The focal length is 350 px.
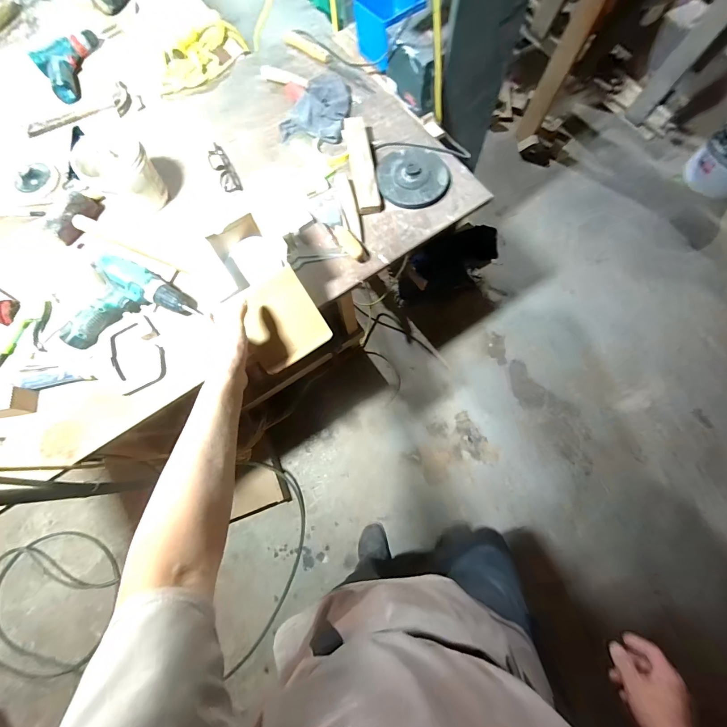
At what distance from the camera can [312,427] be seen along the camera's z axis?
57.31 inches

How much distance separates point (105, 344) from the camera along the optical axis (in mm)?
675

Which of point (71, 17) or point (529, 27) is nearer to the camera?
point (71, 17)

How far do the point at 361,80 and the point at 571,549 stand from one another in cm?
164.4

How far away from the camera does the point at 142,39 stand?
1016 mm

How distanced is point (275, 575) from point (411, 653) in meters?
1.15

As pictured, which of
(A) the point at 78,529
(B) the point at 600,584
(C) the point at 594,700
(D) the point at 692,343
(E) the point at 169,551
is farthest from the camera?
(D) the point at 692,343

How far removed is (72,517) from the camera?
139.3 cm

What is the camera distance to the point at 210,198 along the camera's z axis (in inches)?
31.04

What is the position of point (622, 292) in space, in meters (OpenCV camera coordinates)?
(1.178, -0.322, 1.602)

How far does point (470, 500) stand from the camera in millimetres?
1378

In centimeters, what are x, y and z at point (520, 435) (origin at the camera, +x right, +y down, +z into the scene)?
(64.2, 29.6, 144.3)

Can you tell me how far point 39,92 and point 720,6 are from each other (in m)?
2.19

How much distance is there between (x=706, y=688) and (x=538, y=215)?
6.436 feet

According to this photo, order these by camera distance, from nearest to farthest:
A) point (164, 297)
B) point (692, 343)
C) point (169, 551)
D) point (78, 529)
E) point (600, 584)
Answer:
point (169, 551) < point (164, 297) < point (600, 584) < point (78, 529) < point (692, 343)

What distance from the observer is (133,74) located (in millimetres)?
972

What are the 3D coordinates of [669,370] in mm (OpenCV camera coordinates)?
(1316, 30, 1517)

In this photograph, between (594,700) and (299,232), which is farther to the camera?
(594,700)

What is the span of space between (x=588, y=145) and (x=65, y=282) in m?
2.67

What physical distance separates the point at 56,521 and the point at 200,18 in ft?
6.11

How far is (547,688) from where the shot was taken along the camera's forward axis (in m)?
0.48

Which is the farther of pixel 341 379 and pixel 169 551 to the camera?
pixel 341 379

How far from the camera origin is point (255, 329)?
23.00 inches
